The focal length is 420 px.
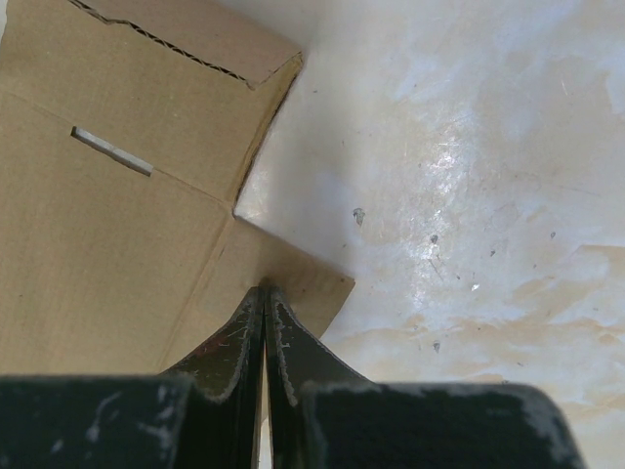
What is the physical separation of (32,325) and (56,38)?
0.369 ft

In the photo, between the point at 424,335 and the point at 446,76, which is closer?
the point at 446,76

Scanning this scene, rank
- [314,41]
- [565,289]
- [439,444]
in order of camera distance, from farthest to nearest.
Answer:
[565,289], [314,41], [439,444]

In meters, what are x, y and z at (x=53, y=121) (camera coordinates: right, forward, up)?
(-0.087, 0.134, 0.038)

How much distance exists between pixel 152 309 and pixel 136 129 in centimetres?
6.8

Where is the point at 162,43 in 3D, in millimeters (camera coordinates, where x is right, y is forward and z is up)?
(-45, 123, 57)

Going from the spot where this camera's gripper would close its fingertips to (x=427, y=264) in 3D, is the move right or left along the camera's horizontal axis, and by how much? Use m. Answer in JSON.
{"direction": "right", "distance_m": 0.055}

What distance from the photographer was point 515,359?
0.155m

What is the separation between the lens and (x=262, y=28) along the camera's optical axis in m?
0.123

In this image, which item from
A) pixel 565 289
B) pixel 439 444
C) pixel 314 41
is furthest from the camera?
pixel 565 289

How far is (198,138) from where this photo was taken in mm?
133

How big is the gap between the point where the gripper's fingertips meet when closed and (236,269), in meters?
0.014

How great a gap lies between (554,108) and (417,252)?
0.057m

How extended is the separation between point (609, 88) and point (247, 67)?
10.2cm

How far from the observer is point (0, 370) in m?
0.174

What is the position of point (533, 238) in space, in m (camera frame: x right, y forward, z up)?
(0.070, 0.140, -0.001)

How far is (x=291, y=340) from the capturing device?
9.5cm

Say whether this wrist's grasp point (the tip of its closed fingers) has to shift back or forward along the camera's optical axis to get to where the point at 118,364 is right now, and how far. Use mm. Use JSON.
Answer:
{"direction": "forward", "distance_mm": 20}

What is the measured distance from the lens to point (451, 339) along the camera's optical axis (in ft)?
0.505

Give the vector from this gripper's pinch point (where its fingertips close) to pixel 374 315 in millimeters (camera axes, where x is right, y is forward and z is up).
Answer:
(39, 5, -7)

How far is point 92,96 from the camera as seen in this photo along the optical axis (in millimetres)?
131

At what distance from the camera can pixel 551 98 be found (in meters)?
0.125

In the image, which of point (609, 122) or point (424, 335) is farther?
point (424, 335)

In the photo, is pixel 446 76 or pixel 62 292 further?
pixel 62 292

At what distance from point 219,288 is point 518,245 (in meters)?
0.102

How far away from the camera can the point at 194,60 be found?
0.409 feet

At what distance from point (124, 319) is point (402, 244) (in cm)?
10.9
